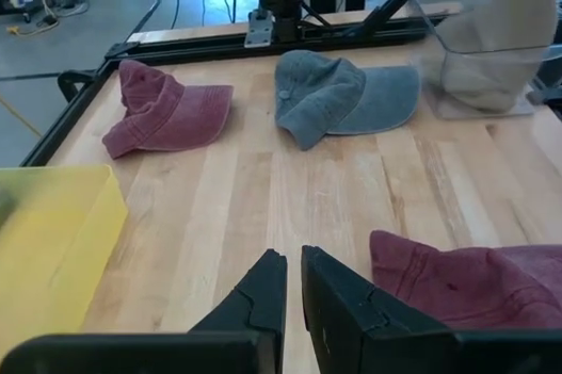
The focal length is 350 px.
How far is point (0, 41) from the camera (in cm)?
343.4
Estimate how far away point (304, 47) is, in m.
0.653
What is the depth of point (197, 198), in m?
0.431
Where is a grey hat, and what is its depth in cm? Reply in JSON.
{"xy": [338, 99], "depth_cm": 46.5}
